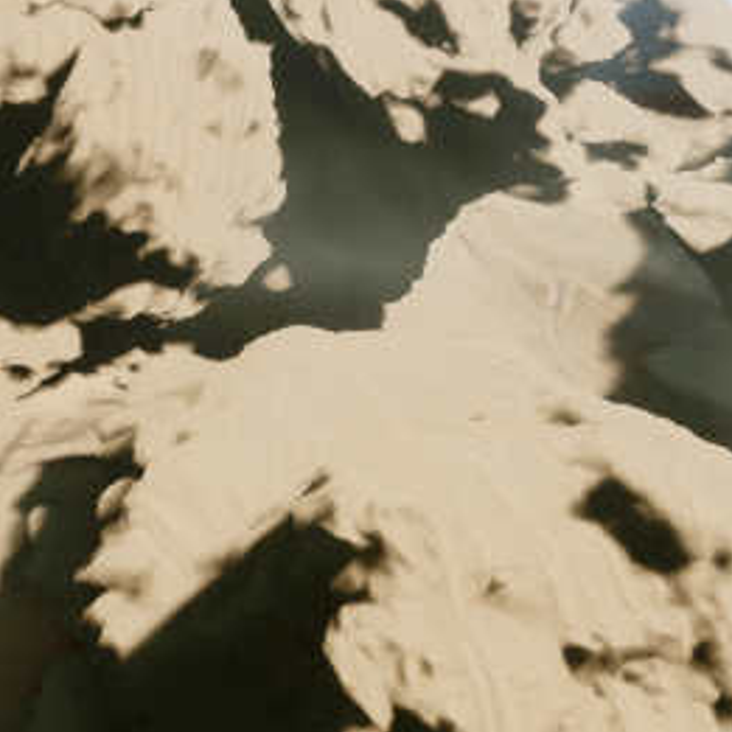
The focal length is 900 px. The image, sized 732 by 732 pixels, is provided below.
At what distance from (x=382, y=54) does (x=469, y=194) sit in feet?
44.0

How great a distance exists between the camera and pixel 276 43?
52209 mm

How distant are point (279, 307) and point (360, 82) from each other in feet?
47.8

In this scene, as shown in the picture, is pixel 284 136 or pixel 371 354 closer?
pixel 371 354

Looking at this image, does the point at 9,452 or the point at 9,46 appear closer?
the point at 9,46

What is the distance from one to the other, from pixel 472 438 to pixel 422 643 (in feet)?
20.1

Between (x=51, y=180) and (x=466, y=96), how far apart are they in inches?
1074

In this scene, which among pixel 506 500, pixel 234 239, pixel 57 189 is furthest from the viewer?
pixel 234 239

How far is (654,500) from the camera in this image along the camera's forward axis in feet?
78.6

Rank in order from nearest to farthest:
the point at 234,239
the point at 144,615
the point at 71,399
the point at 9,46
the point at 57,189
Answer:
the point at 144,615, the point at 9,46, the point at 57,189, the point at 71,399, the point at 234,239

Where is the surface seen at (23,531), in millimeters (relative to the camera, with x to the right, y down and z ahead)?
(-12629, 5707, 34599)

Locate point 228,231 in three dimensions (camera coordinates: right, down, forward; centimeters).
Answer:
(-778, -777, 4976)

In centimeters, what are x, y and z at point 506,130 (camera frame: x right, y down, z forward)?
(864, -1472, 5400)

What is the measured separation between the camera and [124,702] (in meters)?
25.5

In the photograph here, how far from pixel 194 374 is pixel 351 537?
717 inches

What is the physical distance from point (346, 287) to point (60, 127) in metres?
25.0

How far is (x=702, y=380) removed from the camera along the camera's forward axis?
210ft

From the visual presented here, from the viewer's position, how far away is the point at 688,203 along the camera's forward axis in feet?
196

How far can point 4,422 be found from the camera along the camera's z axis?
39923mm

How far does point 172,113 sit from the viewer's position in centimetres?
4052

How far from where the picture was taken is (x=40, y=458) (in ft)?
128

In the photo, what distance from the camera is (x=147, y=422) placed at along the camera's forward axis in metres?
34.5

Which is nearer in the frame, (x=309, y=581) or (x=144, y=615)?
(x=309, y=581)
